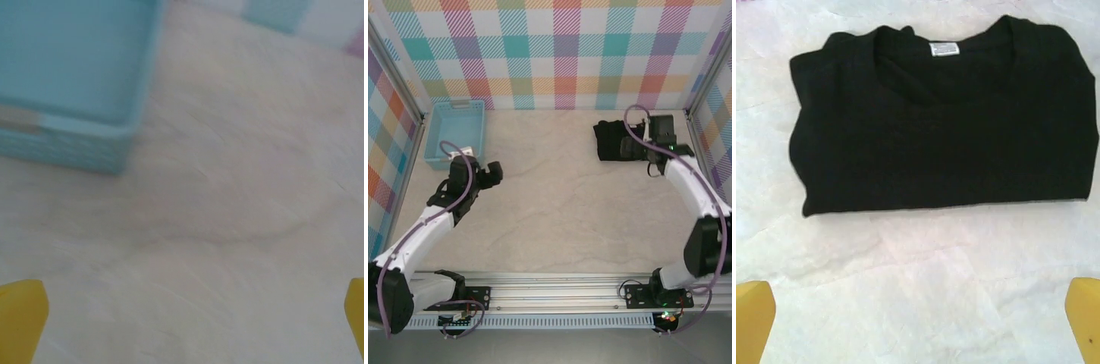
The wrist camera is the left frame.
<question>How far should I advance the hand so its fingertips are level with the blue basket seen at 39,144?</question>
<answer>0.156 metres</answer>
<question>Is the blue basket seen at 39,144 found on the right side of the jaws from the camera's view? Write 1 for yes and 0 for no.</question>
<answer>0</answer>
